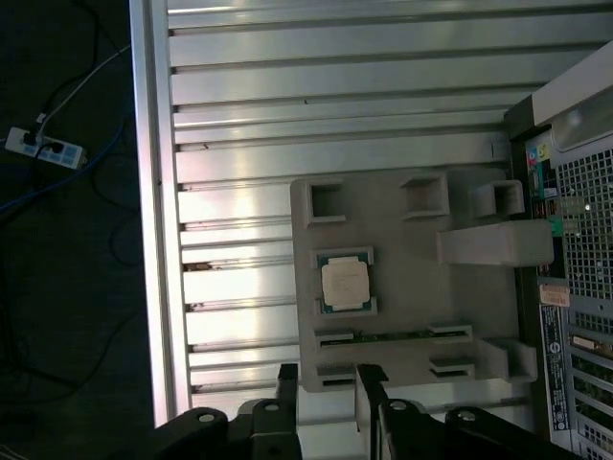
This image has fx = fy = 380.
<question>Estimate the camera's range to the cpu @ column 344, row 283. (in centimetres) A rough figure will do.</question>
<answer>Roughly 35 centimetres.</answer>
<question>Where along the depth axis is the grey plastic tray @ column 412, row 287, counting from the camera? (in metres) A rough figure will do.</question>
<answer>Roughly 0.37 metres.</answer>
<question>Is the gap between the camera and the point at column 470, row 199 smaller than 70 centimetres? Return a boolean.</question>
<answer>True</answer>
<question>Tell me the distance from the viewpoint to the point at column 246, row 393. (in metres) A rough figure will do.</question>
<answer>Roughly 0.36 metres.</answer>
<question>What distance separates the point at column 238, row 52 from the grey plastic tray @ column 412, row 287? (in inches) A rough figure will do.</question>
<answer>Roughly 11 inches.</answer>
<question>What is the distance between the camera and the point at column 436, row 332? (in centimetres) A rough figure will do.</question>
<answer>Roughly 35 centimetres.</answer>
